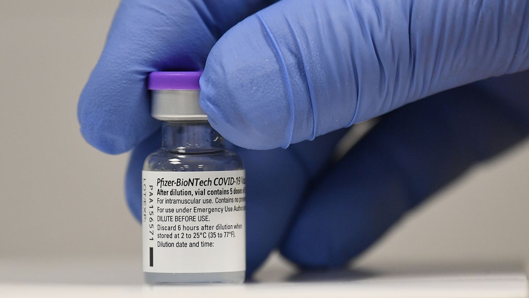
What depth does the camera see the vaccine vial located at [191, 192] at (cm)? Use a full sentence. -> In this image, the depth of the vaccine vial located at [191, 192] is roughly 15.0cm.
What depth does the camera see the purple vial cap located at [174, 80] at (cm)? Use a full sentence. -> In this image, the depth of the purple vial cap located at [174, 80] is roughly 15.0cm.
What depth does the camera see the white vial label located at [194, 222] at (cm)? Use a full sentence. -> In this image, the depth of the white vial label located at [194, 222] is roughly 15.1cm.
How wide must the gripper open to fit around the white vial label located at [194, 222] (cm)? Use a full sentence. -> From the image, the width of the white vial label located at [194, 222] is estimated at 1.7cm.
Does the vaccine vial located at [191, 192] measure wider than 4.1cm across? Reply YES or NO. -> NO.
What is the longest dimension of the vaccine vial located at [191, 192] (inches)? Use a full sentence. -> The longest visible dimension of the vaccine vial located at [191, 192] is 1.4in.
